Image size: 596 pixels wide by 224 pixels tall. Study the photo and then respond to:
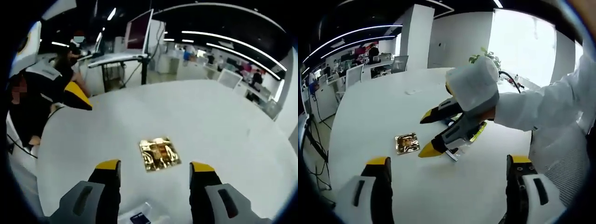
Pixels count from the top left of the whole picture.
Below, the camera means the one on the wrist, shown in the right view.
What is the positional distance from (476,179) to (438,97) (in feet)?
1.264

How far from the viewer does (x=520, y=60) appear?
5.357 feet

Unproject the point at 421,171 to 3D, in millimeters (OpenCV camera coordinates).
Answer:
(-60, 129, 180)

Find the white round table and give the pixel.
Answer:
(368, 117)

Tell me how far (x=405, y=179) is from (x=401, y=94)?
0.410m

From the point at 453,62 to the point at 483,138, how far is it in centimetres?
301.9

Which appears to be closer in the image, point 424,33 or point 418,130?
point 418,130

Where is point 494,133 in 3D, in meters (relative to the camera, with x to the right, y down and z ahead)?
(0.156, 0.074, 0.306)

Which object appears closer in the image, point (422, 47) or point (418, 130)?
point (418, 130)

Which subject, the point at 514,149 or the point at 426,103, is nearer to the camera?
the point at 514,149

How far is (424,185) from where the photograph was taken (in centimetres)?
15.5

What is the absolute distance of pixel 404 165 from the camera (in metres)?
0.184

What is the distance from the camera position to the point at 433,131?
0.938ft

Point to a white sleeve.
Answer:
(540, 110)

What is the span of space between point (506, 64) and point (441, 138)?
2568mm

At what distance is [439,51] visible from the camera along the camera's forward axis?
2.951 m

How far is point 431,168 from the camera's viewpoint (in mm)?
191

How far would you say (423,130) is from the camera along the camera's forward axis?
11.17 inches

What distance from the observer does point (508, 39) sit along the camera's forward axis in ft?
5.179
